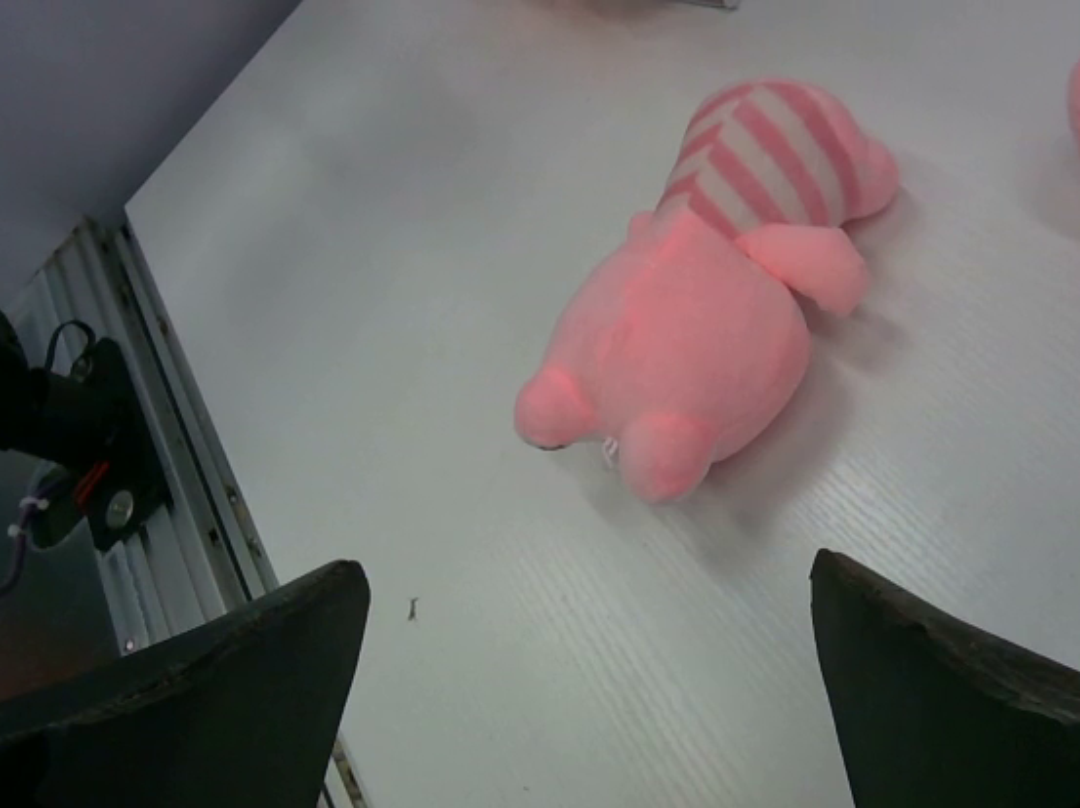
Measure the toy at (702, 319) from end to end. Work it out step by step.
Physical size ≈ 17.1 cm
Edge pixels: (615, 452), (843, 107)
Size in pixels = √((843 - 615)² + (452 - 107)²) = 414 px
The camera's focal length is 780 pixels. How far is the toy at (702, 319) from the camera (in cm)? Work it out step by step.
Distance from the camera = focal length · physical size / size in pixels = 780 · 17.1 / 414 = 32.2 cm
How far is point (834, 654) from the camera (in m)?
0.13
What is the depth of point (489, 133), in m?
0.51
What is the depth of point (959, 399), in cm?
31.6
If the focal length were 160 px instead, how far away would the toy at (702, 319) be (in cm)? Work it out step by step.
Distance from the camera = focal length · physical size / size in pixels = 160 · 17.1 / 414 = 6.6 cm
